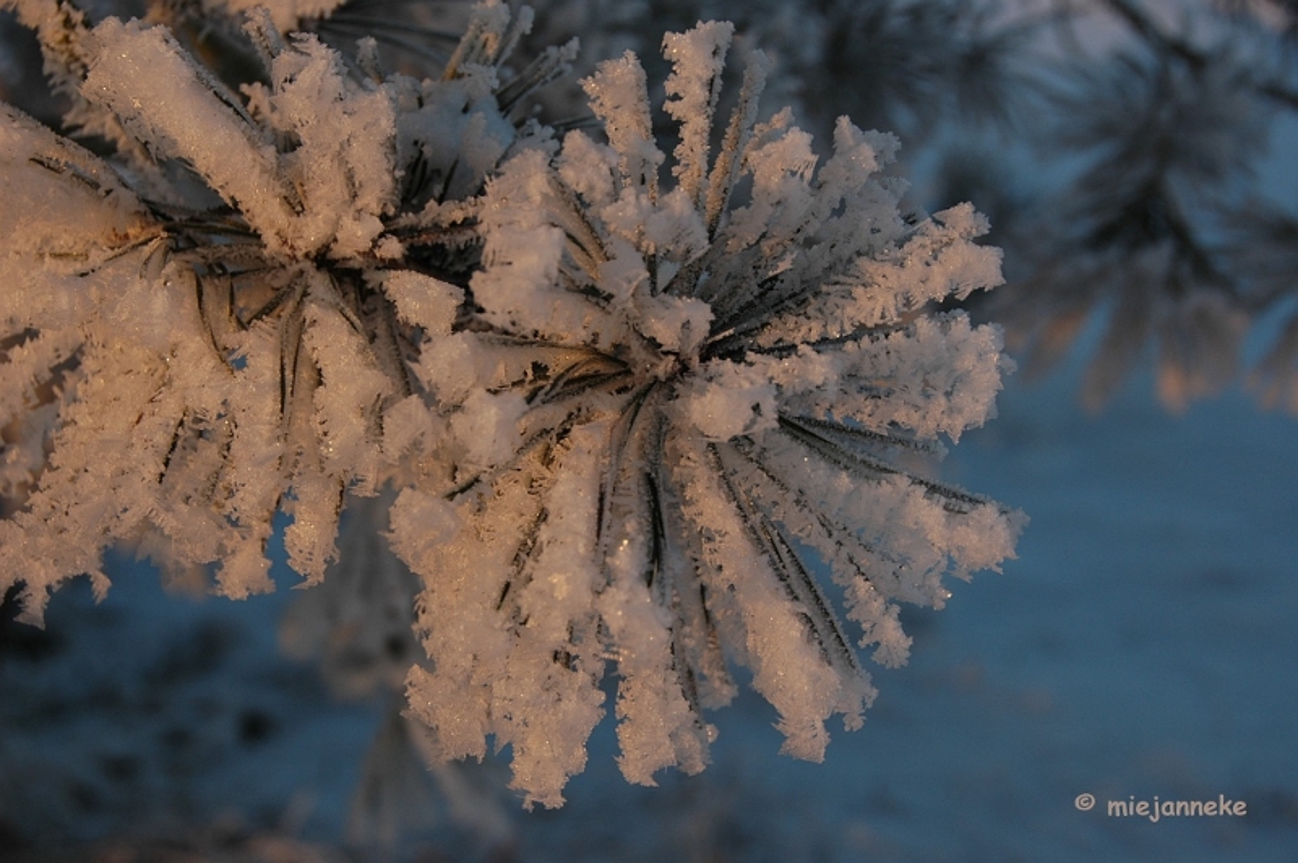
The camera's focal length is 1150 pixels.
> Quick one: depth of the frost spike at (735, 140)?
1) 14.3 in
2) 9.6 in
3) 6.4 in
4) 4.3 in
3) 6.4 in
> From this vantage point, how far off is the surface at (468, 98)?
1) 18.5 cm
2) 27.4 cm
1) 18.5 cm
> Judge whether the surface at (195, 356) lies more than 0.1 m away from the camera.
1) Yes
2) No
1) Yes
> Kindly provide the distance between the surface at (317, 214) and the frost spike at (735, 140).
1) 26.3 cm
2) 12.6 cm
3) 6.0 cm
3) 6.0 cm
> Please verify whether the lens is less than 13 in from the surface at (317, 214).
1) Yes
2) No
1) Yes
